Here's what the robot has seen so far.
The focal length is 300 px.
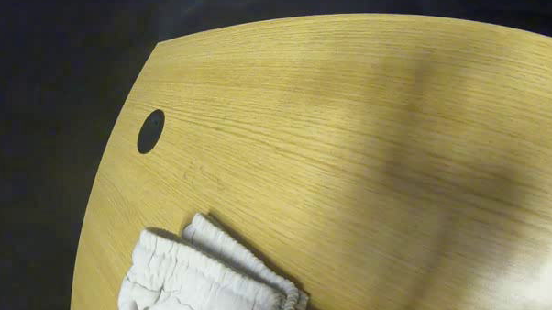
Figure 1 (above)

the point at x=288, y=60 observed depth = 9in
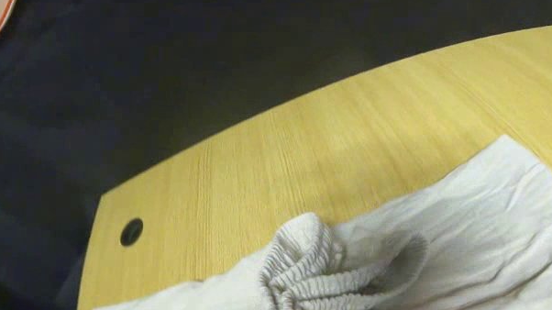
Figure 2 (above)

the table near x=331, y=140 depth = 14in
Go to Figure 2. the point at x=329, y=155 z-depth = 13in
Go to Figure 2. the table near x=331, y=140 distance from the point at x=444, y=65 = 9in
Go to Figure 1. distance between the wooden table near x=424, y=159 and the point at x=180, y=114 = 9in
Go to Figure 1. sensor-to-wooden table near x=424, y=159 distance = 5in
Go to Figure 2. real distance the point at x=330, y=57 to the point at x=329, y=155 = 8in
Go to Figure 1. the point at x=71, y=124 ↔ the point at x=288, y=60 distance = 13in
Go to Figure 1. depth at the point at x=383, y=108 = 6in
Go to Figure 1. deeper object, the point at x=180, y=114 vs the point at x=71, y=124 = The point at x=71, y=124
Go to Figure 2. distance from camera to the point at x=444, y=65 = 14in
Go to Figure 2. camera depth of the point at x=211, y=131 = 20in
